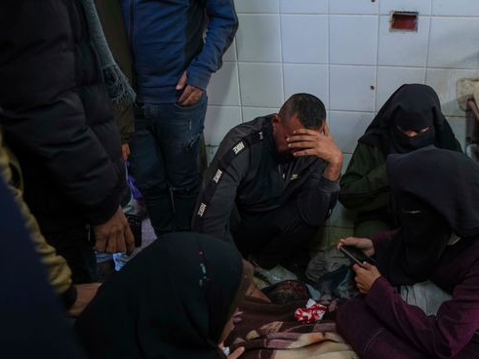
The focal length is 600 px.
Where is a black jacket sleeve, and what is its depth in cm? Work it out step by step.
Position in the image: (221, 189)
Edges: (209, 234), (232, 131)
Apparent size = √((232 − 209)² + (234 − 131)²) = 106 px
True size ≈ 41.3 cm
Distance = focal length × true size ÷ apparent size = 600 × 41.3 ÷ 106 = 233.8 cm
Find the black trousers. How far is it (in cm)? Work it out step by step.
Position in the image: (271, 234)
Edges: (233, 240), (318, 227)
Apparent size = √((318 − 233)² + (240 − 227)²) = 86 px
True size ≈ 37.3 cm
Distance = focal length × true size ÷ apparent size = 600 × 37.3 ÷ 86 = 260.2 cm
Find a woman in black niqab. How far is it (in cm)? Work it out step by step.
Position in the image: (384, 140)
Edges: (355, 234), (431, 88)
Apparent size = √((431 − 355)² + (234 − 88)²) = 165 px
True size ≈ 71.4 cm
Distance = focal length × true size ÷ apparent size = 600 × 71.4 ÷ 165 = 259.6 cm
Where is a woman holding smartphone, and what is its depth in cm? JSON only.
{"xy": [442, 257], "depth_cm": 194.6}
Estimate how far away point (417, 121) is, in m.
2.457
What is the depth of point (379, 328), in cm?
191.4
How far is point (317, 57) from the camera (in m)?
2.707
